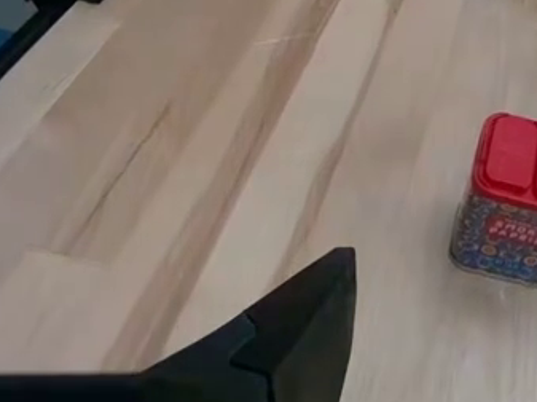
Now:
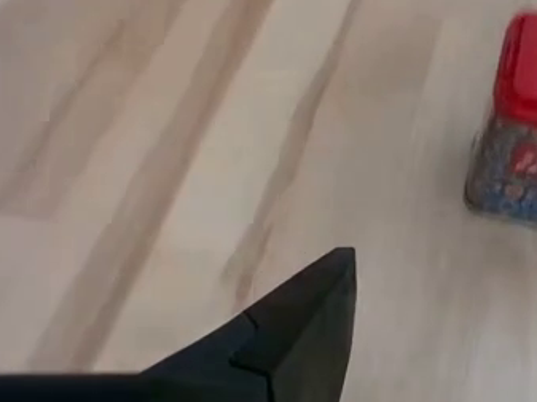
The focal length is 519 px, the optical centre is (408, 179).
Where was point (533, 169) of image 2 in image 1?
[502, 233]
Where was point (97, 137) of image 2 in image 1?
[149, 198]
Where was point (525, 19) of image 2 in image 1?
[496, 119]
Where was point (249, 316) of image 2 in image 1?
on the gripper
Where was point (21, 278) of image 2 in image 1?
[84, 312]
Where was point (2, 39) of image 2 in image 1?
[70, 113]
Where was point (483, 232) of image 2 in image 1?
[464, 283]
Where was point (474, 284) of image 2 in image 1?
[456, 326]
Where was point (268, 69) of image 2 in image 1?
[290, 144]
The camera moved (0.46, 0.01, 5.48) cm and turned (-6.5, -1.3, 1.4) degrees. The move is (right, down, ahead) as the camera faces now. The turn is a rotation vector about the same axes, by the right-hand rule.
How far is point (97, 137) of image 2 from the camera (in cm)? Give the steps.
Match in image 1: (149, 198)
Lens distortion: small
Without the rotation = (149, 198) rotated by (6.5, 1.3, -1.4) degrees = (163, 145)
Disparity in x = 163 - 97 = 66 px
Pixels from centre = 163 - 408 = -245 px
Depth = (focal length * move right - pixels from centre * move ahead) / disparity = (519 * 0.46 - (-245) * 5.48) / 66 = (238.74 - (-1342.6)) / 66 = 1581.34 / 66 = 24.0 cm
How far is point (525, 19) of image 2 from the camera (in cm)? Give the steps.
Match in image 1: (496, 119)
Lens distortion: small
Without the rotation = (496, 119) rotated by (6.5, 1.3, -1.4) degrees = (508, 56)
Disparity in y = 56 - 19 = 37 px
Pixels from centre = 56 - 179 = -123 px
Depth = (focal length * move down - pixels from centre * move ahead) / disparity = (519 * 0.01 - (-123) * 5.48) / 37 = (5.19 - (-674.04)) / 37 = 679.23 / 37 = 18.4 cm
